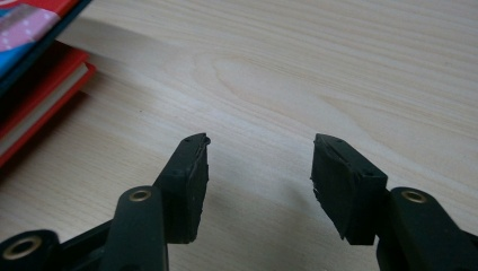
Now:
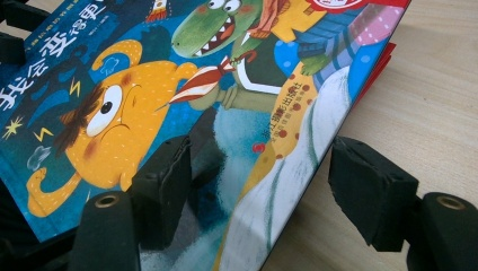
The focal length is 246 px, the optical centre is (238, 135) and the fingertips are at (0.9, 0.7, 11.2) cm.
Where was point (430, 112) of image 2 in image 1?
[141, 124]
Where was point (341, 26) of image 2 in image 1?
out of view
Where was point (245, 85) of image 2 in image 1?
out of view
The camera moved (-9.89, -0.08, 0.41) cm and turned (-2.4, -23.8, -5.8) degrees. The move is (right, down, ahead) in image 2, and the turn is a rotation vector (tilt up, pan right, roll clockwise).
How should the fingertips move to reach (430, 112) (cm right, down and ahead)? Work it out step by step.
Match in image 1: (141, 124)
Lens distortion: small
Corrected for the turn = (141, 124) rotated by (2.4, 23.8, 5.8) degrees = (250, 111)
Disparity in x = 250 − 430 = -180 px
Pixels from centre = 250 − 238 = 12 px
Depth = (focal length × move right − pixels from centre × move ahead) / disparity = (246 × (-9.89) − 12 × 0.41) / (-180) = (-2432.94 − 4.92) / (-180) = -2437.86 / (-180) = 13.5 cm
Right of the camera = (x − centre x) × depth / focal length = (430 − 238) × 13.5 / 246 = 10.5 cm
Down from the camera = (y − centre y) × depth / focal length = (112 − 135) × 13.5 / 246 = -1.3 cm
From the fingertips = (right, down, depth) − fingertips = (10.5, -1.3, 13.5) − (0.9, 0.7, 11.2) = (9.6, -2.0, 2.3) cm
Between the fingers? no
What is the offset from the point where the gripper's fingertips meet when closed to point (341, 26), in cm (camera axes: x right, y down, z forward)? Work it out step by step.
Match in image 1: out of view, so can't triangulate
Depth ≈ 10.1 cm
Right of the camera = (x − centre x) × depth / focal length = (341 − 238) × 10.1 / 246 = 4.2 cm
Down from the camera = (y − centre y) × depth / focal length = (26 − 135) × 10.1 / 246 = -4.5 cm
From the fingertips = (right, down, depth) − fingertips = (4.2, -4.5, 10.1) − (0.9, 0.7, 11.2) = (3.3, -5.2, -1.1) cm
Between the fingers? no
